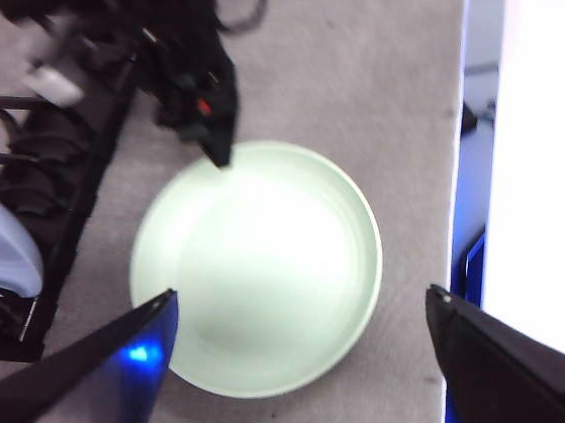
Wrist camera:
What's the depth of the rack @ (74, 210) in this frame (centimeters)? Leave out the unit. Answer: 44.5
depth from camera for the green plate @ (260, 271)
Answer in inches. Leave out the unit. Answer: 14.7
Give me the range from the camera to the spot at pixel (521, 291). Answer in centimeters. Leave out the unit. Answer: 32.6
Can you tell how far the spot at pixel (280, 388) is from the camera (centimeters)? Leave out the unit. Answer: 31.6
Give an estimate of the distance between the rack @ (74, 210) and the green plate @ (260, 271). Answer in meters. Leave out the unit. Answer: 0.198
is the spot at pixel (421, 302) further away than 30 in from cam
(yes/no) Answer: no
